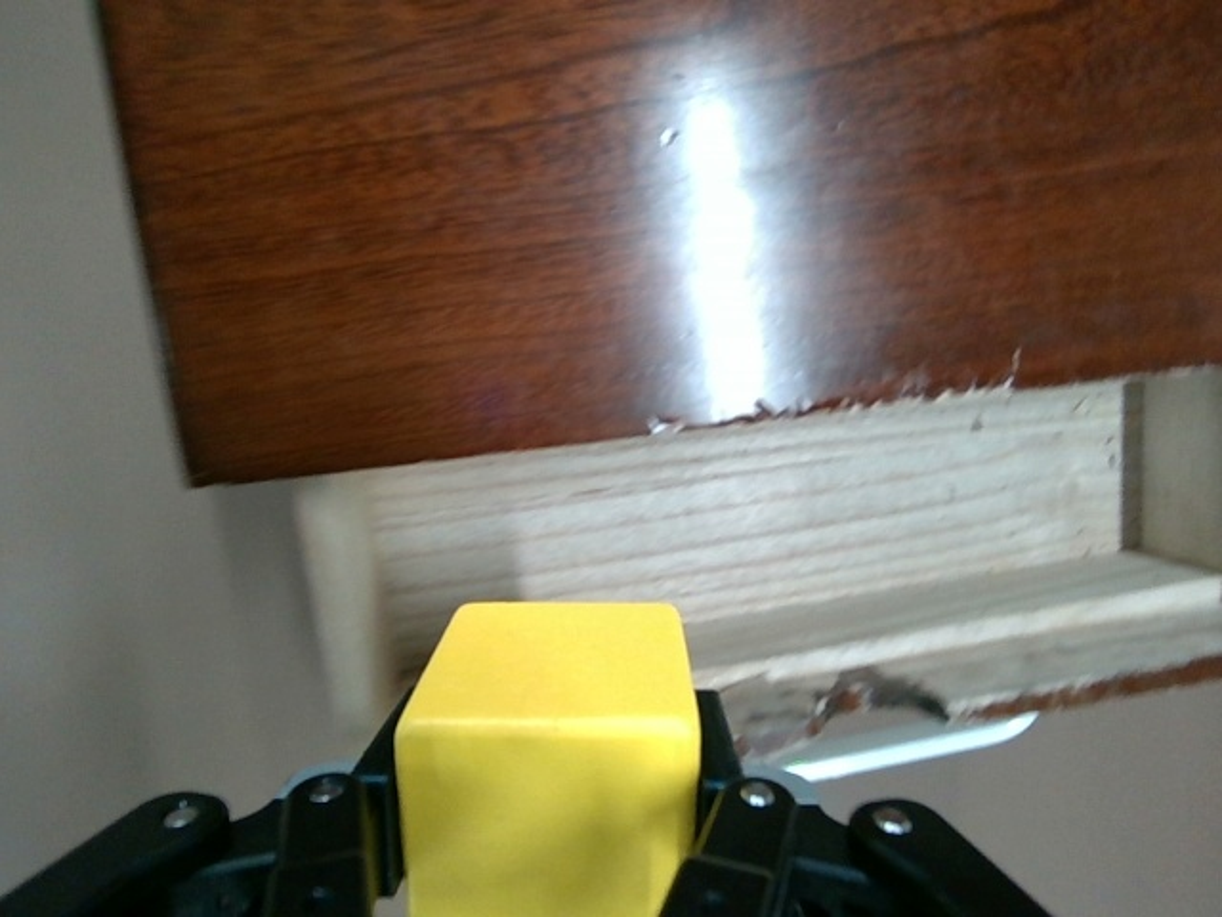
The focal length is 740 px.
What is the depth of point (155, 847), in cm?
10.1
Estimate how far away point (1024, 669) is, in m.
0.244
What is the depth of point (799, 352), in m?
0.188
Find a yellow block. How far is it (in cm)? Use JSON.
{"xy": [548, 730], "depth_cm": 11.9}
